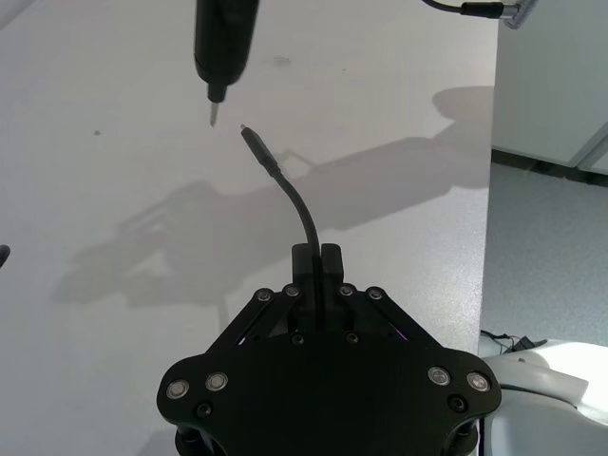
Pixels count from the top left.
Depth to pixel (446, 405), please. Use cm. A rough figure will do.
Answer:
Roughly 9 centimeters from the viewpoint.
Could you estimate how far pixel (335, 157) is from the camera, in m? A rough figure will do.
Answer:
Maybe 0.33 meters.
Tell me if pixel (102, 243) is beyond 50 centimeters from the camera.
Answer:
No.
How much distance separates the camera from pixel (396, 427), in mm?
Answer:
89 millimeters, roughly.
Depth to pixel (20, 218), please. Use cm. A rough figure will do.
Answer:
29 centimeters, roughly.
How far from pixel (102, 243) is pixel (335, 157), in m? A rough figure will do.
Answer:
About 0.20 meters.
